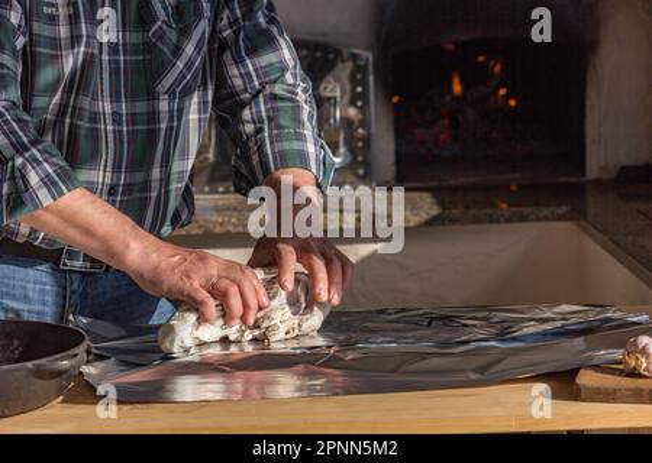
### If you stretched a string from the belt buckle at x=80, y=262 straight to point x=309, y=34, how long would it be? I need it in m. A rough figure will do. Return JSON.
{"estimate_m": 1.3}

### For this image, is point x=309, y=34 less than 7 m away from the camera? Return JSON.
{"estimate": true}

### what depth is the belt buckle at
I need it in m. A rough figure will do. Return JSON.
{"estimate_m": 2.5}

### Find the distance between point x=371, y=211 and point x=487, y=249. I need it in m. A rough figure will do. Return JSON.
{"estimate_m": 0.2}

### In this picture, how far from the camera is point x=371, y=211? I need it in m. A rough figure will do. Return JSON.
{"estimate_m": 3.4}

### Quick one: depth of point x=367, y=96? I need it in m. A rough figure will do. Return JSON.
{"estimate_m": 3.6}

